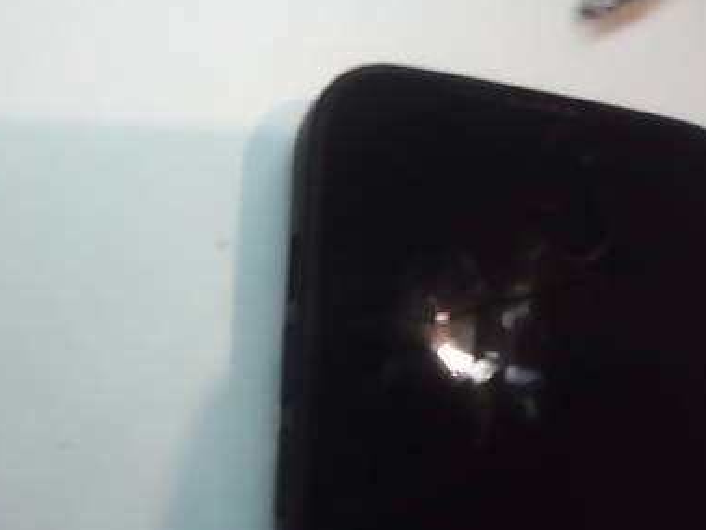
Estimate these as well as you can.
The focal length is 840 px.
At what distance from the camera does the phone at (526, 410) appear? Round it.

It's about 12 cm away.

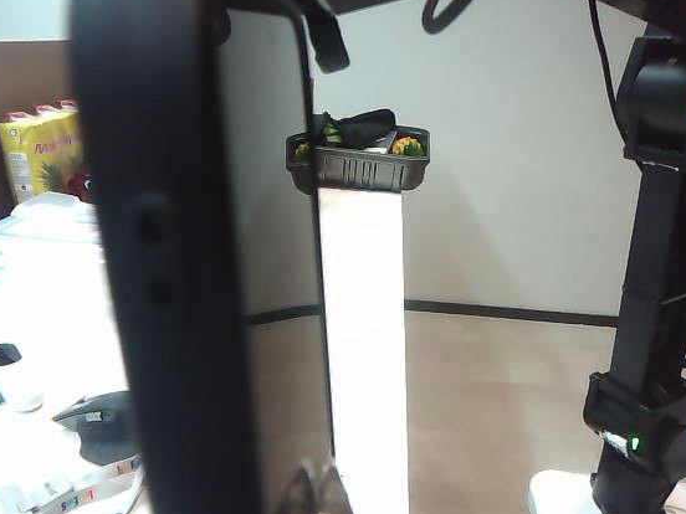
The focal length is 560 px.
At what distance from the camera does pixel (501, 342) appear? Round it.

It's about 223 cm away.

